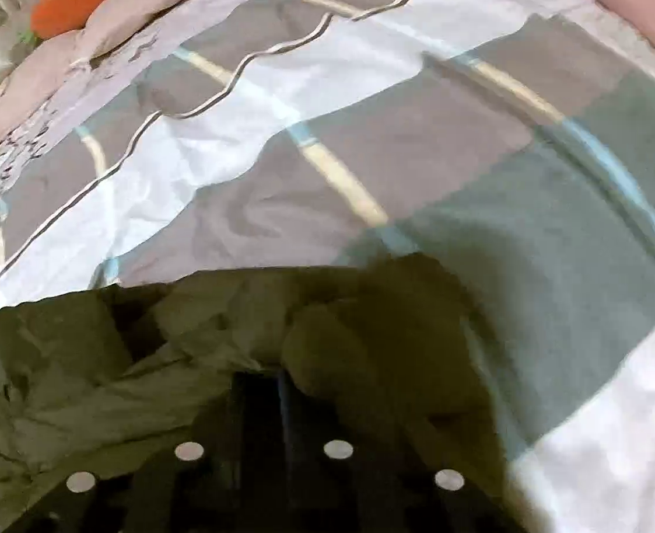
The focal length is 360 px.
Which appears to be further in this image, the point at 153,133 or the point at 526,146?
the point at 153,133

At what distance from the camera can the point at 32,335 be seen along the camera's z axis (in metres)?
0.139

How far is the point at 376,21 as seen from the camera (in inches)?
13.71

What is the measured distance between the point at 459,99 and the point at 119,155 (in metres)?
0.364

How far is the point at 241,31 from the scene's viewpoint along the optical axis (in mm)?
415

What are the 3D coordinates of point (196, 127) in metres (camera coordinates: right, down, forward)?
(-0.127, -0.144, 0.328)

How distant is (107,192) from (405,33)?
36.8cm

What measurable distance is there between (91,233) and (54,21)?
966 millimetres

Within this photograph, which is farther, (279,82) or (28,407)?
(279,82)

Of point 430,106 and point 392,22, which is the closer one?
point 430,106

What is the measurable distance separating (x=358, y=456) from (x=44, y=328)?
171 mm

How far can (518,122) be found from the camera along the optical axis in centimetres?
24.1

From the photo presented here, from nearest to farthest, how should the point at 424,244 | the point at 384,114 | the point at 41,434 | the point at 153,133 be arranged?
the point at 41,434 < the point at 424,244 < the point at 384,114 < the point at 153,133

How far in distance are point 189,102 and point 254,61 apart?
0.090 meters

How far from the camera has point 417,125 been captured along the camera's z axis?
262 millimetres

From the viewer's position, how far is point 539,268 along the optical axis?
0.635 ft

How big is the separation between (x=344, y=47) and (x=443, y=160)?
0.191 m

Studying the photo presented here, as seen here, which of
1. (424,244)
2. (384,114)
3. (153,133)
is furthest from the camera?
(153,133)

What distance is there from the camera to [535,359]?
0.171m

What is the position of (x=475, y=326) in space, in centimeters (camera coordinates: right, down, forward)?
(8.3, 3.2, 18.6)

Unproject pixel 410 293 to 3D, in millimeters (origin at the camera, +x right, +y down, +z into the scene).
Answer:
(43, 13, 179)

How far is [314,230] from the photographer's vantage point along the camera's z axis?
237 millimetres

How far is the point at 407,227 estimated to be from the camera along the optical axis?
0.224 meters
